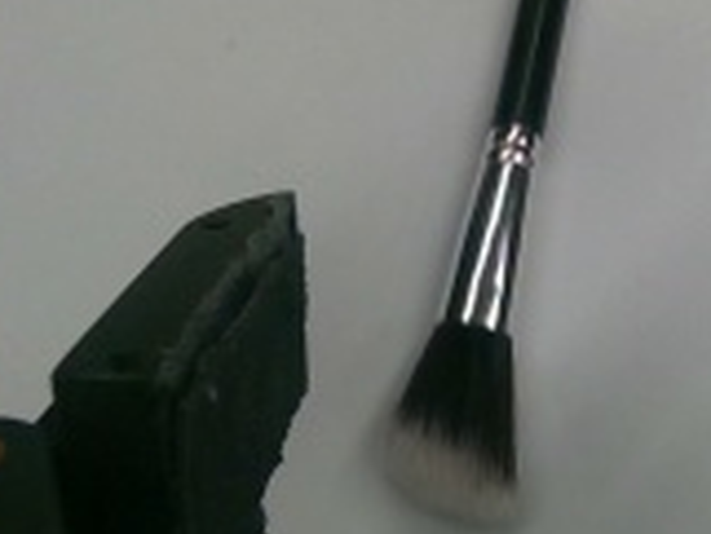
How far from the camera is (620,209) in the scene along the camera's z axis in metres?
0.199

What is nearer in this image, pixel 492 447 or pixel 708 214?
pixel 492 447

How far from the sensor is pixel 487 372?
17.4 centimetres

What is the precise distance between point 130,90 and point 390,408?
0.099 m

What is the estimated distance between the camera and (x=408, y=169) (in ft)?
0.690

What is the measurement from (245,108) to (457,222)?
0.188 feet

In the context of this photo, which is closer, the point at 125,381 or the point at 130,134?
the point at 125,381

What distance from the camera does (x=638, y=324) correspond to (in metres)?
0.187

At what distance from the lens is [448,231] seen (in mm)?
203

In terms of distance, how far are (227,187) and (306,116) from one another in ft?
0.079

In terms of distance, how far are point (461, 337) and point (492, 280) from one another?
18 mm

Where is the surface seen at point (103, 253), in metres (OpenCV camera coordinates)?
(-0.051, -0.003, 0.211)

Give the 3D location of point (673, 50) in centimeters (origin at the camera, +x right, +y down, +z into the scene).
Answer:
(7.5, -5.1, 21.6)

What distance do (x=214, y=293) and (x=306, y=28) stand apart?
0.524 feet

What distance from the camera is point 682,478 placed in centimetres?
17.3

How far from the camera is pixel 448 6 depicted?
0.754ft

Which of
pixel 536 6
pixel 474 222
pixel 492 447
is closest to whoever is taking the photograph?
pixel 492 447

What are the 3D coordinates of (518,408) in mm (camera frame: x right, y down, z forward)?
(32, 27, 183)

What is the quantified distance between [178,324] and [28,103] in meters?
0.170

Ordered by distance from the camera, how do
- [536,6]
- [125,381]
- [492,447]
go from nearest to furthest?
[125,381] → [492,447] → [536,6]

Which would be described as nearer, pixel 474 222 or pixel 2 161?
pixel 474 222

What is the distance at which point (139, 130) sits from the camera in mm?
224

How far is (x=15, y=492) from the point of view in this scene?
0.226ft
